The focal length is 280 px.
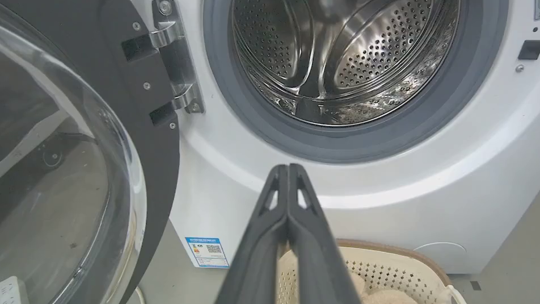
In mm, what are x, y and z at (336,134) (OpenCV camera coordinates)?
(109, -29, 457)

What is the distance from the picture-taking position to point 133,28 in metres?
0.277

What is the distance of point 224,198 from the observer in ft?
1.546

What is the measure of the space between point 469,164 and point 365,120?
171 mm

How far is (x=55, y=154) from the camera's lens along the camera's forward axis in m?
0.258

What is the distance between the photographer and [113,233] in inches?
11.18

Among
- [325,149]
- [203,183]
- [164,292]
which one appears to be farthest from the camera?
[164,292]

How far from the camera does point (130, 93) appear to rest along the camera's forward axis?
11.42 inches

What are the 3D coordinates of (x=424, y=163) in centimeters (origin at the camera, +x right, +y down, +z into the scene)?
(23.0, 1.8, 39.4)

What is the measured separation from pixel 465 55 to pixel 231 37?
0.284 m

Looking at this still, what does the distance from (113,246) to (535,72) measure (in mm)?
499

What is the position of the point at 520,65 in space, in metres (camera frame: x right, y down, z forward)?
(0.292, -0.102, 0.291)

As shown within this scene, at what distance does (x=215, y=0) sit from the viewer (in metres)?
0.307

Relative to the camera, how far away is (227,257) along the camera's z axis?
1.916 ft

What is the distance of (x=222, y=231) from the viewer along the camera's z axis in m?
0.529

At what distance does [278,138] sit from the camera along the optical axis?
0.408m

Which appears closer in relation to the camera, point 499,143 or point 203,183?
point 499,143

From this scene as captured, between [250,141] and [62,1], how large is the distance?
25.6cm

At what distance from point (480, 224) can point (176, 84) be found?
1.709 ft

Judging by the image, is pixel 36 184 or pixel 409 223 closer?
pixel 36 184

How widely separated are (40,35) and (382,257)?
0.536m

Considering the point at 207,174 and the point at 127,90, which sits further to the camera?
the point at 207,174

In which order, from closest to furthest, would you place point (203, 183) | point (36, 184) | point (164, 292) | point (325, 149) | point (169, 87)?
1. point (36, 184)
2. point (169, 87)
3. point (325, 149)
4. point (203, 183)
5. point (164, 292)
